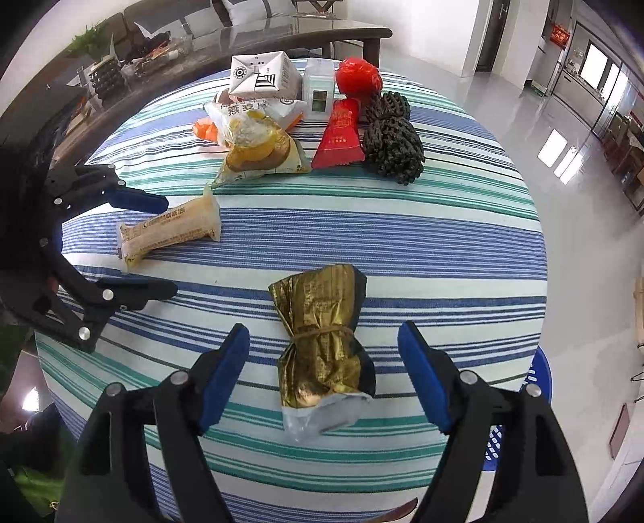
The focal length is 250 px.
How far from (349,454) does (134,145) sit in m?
0.43

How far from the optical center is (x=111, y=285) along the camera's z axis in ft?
0.34

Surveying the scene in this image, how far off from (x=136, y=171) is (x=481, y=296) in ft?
1.22

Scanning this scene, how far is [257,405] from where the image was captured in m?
0.12

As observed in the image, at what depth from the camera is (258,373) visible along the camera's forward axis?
0.430 feet

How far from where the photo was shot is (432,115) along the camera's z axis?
0.848ft

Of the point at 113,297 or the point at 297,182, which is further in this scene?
the point at 297,182

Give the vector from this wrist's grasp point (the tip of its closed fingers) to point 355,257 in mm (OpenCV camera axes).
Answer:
(21, -43, 34)

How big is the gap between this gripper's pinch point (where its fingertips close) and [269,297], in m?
0.04

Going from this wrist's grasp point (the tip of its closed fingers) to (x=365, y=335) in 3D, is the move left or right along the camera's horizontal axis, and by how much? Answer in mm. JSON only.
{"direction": "right", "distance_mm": 25}

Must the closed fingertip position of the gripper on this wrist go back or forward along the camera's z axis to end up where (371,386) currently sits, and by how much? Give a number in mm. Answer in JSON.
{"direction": "back", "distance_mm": 26}

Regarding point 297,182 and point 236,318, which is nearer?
point 236,318

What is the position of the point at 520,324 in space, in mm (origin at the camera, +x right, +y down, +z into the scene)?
(150, 43, 138)

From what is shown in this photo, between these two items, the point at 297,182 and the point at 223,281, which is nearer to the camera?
the point at 223,281

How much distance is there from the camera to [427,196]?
18.9 cm

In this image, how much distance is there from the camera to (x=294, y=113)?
17.8cm

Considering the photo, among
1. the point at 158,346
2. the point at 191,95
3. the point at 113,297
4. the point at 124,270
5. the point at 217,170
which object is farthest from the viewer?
the point at 191,95

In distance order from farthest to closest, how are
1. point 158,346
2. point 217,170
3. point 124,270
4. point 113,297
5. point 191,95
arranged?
point 191,95 → point 217,170 → point 124,270 → point 158,346 → point 113,297

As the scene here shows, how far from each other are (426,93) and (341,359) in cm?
40.6

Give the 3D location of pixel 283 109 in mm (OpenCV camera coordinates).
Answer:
(-30, -128, 169)

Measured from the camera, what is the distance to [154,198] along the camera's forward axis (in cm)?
16.5

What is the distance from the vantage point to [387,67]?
1.45 m

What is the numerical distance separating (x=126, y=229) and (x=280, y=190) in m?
0.13

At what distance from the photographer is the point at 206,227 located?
0.523 ft

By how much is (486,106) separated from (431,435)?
7.063 feet

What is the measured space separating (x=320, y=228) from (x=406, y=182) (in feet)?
0.27

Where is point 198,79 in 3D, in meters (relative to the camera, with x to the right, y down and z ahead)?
(-0.256, -0.391, 0.356)
